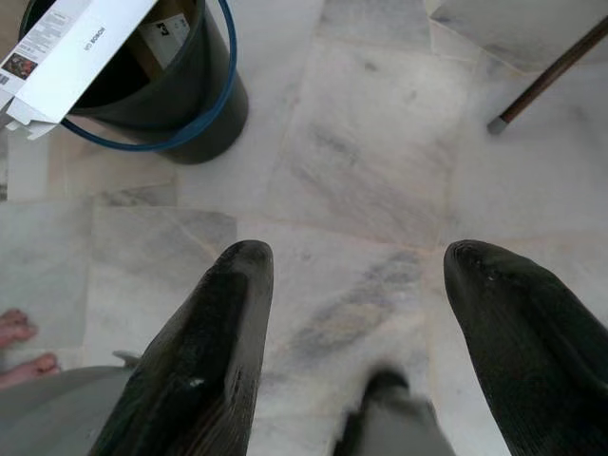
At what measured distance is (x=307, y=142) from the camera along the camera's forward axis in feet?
2.331

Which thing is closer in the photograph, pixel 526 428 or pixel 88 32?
pixel 526 428

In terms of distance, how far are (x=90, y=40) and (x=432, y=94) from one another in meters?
0.543

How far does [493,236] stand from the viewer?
63.2 cm

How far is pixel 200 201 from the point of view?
73.7 cm

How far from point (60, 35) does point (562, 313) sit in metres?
0.621

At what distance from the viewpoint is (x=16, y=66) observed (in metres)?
0.491

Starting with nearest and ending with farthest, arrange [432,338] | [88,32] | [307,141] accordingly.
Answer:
[88,32] → [432,338] → [307,141]

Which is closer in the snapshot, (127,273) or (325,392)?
(325,392)

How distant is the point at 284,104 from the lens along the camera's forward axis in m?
0.730

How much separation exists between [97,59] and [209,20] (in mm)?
161

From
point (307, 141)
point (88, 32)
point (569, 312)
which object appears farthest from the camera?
point (307, 141)

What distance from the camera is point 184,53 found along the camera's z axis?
49.1 centimetres

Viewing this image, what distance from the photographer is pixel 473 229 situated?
25.11 inches

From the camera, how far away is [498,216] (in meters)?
0.637

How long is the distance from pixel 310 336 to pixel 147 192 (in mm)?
421

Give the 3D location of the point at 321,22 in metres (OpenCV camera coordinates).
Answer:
(0.041, -0.384, 0.744)

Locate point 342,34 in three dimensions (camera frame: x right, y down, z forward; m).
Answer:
(0.080, -0.355, 0.733)

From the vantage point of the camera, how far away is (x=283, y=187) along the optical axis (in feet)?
2.315

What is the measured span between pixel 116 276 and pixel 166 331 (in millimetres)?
781

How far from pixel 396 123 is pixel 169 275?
1.655 ft

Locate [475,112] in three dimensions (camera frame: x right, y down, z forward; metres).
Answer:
(0.305, -0.190, 0.670)

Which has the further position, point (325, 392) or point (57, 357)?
point (57, 357)
